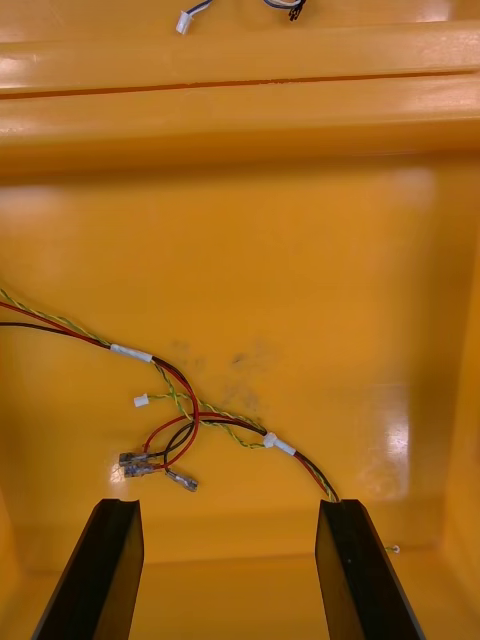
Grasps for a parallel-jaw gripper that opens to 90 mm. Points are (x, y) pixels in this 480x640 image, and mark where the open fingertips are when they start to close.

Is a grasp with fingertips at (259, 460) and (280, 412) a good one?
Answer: Yes

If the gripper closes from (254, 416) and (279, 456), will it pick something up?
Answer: No

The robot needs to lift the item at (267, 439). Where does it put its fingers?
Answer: [[248, 456], [294, 419]]

